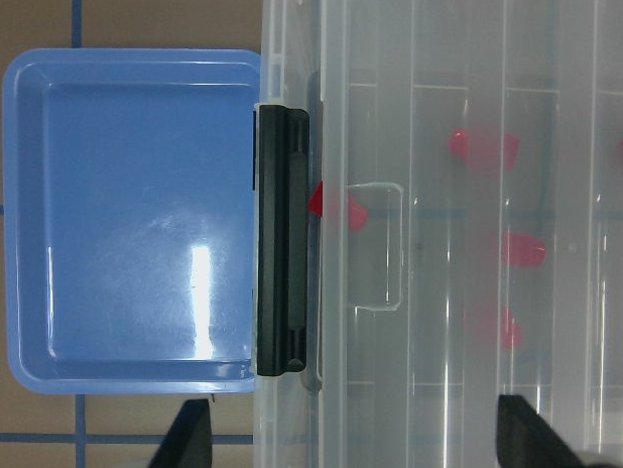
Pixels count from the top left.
(1) Tell me the distance between the latch at <283, 241> and pixel <59, 316>.
Solution: Looks like 29.8 cm.
(2) The latch at <283, 241> — depth?
Solution: 30.6 cm or so.
(3) Depth to pixel <55, 362>, please.
Solution: About 46.8 cm from the camera.
(4) What's the depth to pixel <99, 316>?
Solution: Close to 47.2 cm.
(5) I'd like to know which is nearer the camera: pixel <219, 209> or pixel <261, 203>.
Solution: That's pixel <261, 203>.
(6) Does the gap between the lens and pixel <59, 316> exceed 30 cm?
Solution: Yes.
(7) Tell me how far into the scene pixel <207, 371> sits, measured from the camera.
Solution: About 46.8 cm.
(8) Can you tell if pixel <80, 335> is more than 100 cm away from the camera?
Solution: No.
